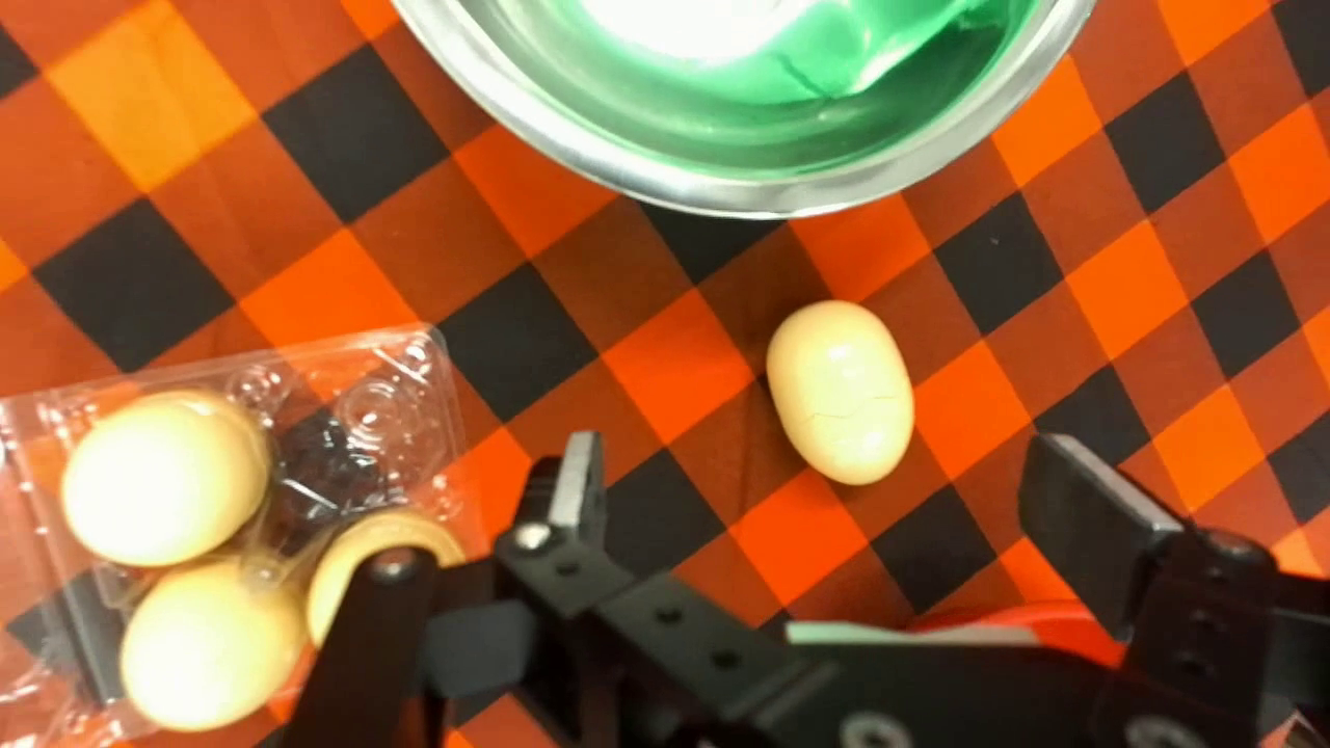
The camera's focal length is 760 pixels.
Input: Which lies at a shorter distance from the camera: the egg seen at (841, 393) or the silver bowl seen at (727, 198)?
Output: The silver bowl
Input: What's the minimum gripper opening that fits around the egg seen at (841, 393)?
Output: 4.3 cm
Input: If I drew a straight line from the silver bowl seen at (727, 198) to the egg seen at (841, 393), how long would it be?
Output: 7.9 cm
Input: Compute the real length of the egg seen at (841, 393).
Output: 6.1 cm
